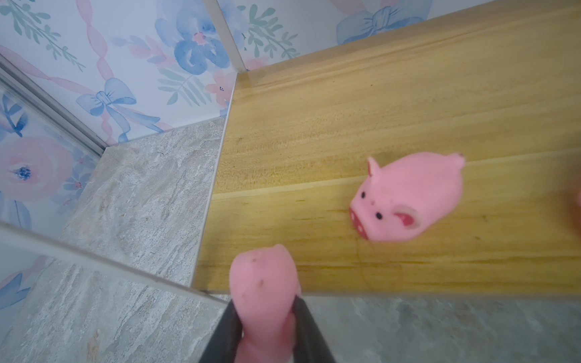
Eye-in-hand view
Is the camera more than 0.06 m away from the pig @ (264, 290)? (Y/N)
Y.
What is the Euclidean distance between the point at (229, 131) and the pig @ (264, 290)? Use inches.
5.4 in or so.
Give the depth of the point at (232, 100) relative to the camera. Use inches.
8.3 in from the camera.
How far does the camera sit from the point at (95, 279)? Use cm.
About 33.4 cm.
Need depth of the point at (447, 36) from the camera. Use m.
Estimated at 0.183 m.
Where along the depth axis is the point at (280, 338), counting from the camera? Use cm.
Around 8.6 cm.
